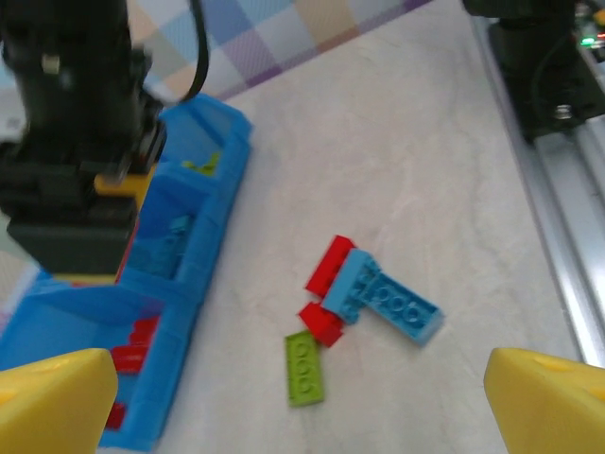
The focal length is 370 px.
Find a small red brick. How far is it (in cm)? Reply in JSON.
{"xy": [321, 323], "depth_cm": 32.7}
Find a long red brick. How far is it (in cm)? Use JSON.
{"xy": [331, 265], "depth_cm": 35.5}
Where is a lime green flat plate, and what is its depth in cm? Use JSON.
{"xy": [303, 369], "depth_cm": 33.3}
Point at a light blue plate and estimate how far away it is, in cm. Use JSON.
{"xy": [393, 301], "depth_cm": 31.4}
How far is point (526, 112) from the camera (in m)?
0.362
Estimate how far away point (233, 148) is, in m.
0.548
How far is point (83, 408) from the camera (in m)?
0.081
